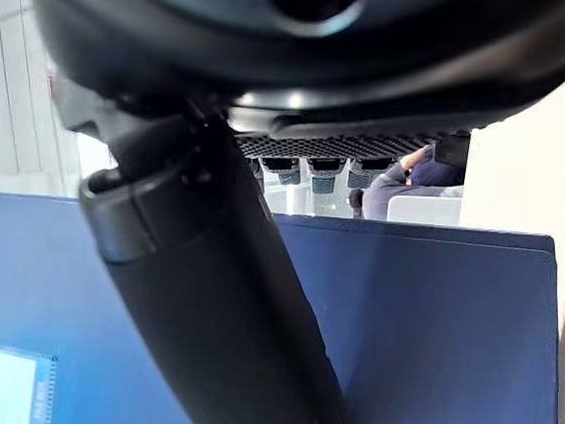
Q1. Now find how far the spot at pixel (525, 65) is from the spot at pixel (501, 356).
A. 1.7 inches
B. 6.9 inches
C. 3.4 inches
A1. C. 3.4 inches

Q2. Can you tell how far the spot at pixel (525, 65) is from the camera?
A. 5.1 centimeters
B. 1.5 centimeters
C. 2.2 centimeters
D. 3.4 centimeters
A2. A. 5.1 centimeters

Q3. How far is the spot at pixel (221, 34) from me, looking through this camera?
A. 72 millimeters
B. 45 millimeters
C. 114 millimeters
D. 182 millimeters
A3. B. 45 millimeters

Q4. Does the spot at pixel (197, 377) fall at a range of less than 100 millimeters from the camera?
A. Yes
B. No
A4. A. Yes

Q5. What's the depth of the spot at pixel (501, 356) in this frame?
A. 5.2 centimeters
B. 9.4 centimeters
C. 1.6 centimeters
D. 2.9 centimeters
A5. B. 9.4 centimeters

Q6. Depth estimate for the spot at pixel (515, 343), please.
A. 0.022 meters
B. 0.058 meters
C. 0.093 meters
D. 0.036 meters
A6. C. 0.093 meters

